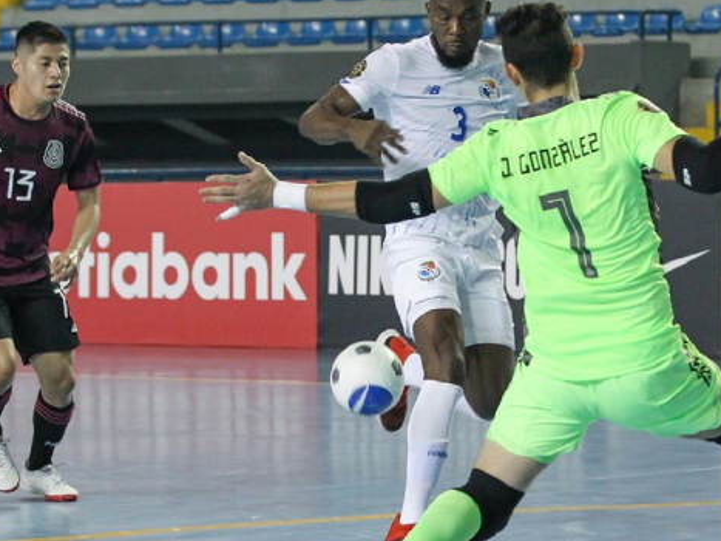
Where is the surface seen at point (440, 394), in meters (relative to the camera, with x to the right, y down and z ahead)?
(0.30, 0.47, 7.34)

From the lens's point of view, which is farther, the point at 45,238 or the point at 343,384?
the point at 45,238

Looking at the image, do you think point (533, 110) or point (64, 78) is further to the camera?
point (64, 78)

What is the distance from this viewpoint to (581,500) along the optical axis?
8.74 m

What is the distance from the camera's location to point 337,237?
17645 mm

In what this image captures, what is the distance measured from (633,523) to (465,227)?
1422 millimetres

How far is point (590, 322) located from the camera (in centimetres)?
573

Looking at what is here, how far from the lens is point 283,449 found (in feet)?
35.4

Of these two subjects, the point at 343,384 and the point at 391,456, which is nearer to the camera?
the point at 343,384

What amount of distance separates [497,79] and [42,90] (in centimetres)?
214

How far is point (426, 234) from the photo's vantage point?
773cm

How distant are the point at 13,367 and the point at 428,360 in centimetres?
235

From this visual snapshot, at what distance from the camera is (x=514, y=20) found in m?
5.76

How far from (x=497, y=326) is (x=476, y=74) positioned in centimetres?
104

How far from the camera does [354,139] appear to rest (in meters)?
7.39

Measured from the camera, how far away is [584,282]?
575 centimetres

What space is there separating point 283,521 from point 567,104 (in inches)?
119

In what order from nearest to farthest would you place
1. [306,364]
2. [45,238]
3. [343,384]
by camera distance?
[343,384]
[45,238]
[306,364]

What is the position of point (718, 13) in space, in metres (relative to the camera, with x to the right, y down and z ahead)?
(3.98, -2.86, 21.69)

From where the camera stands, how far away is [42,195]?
9.04 metres

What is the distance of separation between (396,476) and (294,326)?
8368 millimetres

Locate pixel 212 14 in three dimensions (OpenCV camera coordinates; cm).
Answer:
(-189, -327, 2517)

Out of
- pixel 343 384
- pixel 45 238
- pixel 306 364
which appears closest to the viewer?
pixel 343 384
